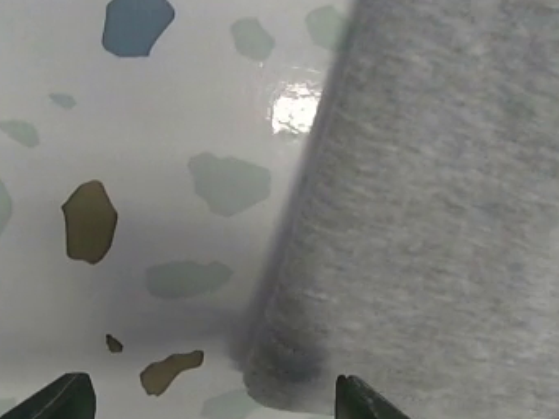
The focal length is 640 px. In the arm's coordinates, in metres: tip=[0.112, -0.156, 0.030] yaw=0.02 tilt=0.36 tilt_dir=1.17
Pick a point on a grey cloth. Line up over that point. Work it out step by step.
Grey cloth: at (541, 97)
Going straight down, the gripper lands at: (202, 337)
Error right in the image ≈ 0.081 m
Error up in the image ≈ 0.060 m
Image right, in the arm's axes = (cos(yaw), sin(yaw)) = (cos(0.02), sin(0.02)) = (1.000, 0.020)
Image up, in the arm's axes = (-sin(yaw), cos(yaw)) = (-0.020, 1.000)
Move = error right × image right + error up × image up = 0.081 × (1.000, 0.020) + 0.060 × (-0.020, 1.000) = (0.080, 0.062) m
Goal = tip + move = (0.112, -0.156) + (0.080, 0.062) = (0.192, -0.094) m
Distance to move = √(0.080² + 0.062²) = 0.101 m
Lined up before the move (within 0.02 m)? 0.101 ≥ 0.02, so no
